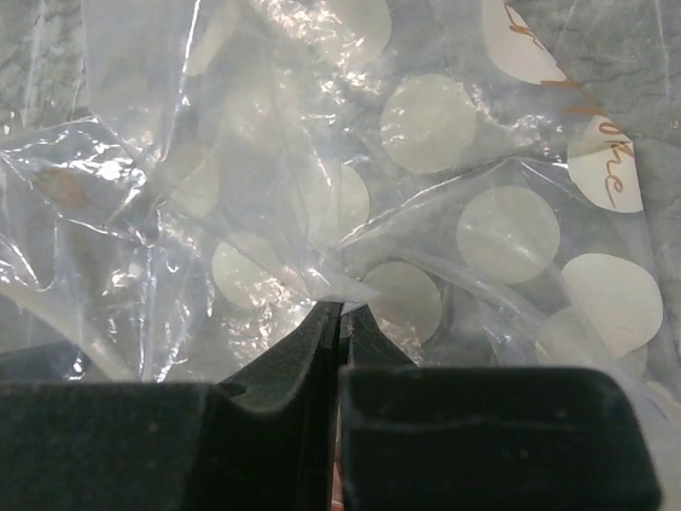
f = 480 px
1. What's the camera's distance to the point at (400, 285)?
About 15.0 centimeters.
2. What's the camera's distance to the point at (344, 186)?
About 15.5 centimeters.
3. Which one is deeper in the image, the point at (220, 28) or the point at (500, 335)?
The point at (220, 28).
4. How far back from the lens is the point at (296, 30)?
About 15.1 centimeters.
